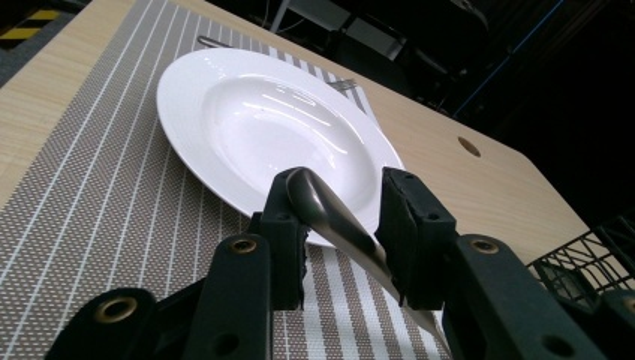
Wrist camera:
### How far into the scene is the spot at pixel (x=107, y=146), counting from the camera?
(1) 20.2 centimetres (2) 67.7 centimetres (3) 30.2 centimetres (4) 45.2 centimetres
1

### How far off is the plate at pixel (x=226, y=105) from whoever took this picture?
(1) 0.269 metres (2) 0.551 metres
1

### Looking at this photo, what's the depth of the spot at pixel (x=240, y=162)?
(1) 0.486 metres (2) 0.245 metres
2

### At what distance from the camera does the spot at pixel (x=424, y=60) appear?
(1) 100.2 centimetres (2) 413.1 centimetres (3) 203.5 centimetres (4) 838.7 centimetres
3

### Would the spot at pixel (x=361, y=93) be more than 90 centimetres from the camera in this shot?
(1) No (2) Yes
1

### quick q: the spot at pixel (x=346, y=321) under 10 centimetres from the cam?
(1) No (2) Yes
1

